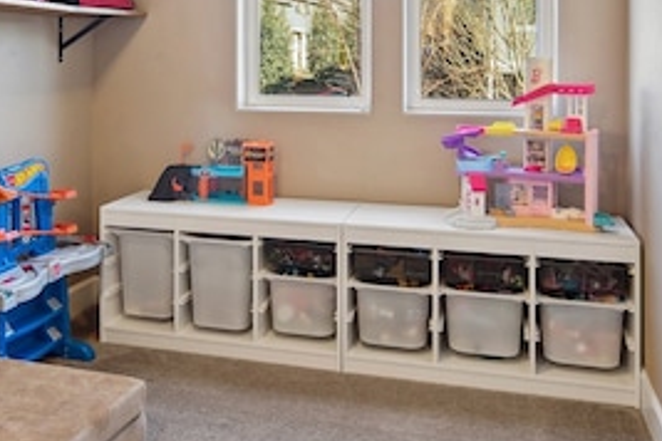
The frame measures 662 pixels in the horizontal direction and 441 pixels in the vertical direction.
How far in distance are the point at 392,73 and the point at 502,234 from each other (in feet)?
3.19

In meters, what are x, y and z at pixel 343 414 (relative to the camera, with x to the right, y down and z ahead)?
(0.03, 0.71, 3.00)

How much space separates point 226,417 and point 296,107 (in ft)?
5.12

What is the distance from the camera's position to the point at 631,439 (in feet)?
9.55

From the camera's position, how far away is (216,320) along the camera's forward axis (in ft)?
11.6

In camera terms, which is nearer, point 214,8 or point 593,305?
point 593,305

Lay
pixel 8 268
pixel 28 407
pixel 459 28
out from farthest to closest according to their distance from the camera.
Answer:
pixel 459 28, pixel 8 268, pixel 28 407

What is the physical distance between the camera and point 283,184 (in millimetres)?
3875

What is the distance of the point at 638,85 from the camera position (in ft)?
10.3

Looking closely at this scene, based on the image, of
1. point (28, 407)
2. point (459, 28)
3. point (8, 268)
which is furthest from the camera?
point (459, 28)

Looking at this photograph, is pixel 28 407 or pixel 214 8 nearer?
pixel 28 407

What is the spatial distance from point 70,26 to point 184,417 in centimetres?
199

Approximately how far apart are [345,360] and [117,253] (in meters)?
1.13

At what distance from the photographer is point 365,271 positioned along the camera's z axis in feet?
11.2

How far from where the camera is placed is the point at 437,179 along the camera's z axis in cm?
372

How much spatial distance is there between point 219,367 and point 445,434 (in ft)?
3.33

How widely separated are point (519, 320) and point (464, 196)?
531 mm

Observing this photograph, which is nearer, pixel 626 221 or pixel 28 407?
pixel 28 407

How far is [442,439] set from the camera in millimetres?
2844

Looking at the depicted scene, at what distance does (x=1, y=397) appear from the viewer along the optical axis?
234 cm

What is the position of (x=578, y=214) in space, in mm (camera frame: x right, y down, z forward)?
(965, -34, 3312)

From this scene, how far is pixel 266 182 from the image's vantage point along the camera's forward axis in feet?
11.8

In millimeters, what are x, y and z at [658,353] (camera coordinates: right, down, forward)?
(1093, 441, 2904)
